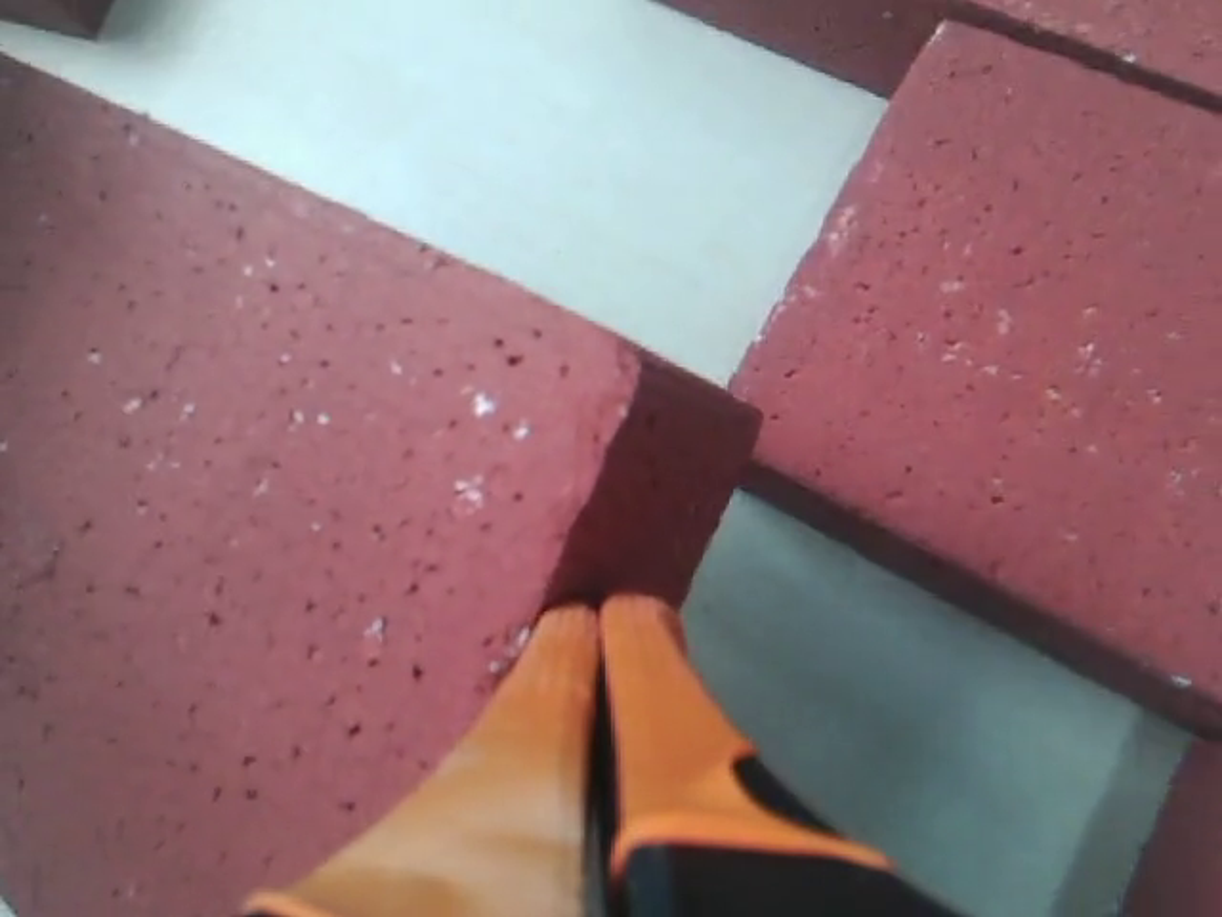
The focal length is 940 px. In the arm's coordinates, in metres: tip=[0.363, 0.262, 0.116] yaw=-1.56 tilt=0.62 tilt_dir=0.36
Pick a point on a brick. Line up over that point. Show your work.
Brick: at (312, 457)
Going straight down, the gripper lands at: (713, 653)
Error right in the picture ~ -0.038 m
Error up in the picture ~ 0.027 m
Picture right, in the arm's axes = (cos(yaw), sin(yaw)) = (cos(-1.56), sin(-1.56)) = (0.011, -1.000)
Picture up, in the arm's axes = (-sin(yaw), cos(yaw)) = (1.000, 0.011)
Move = error right * picture right + error up * picture up = -0.038 * (0.011, -1.000) + 0.027 * (1.000, 0.011) = (0.027, 0.038) m
New position = tip + move = (0.363, 0.262) + (0.027, 0.038) = (0.390, 0.300) m
Distance to move = sqrt(0.027**2 + 0.038**2) = 0.047 m
Already lined up (within 0.02 m)? 0.047 >= 0.02, so no
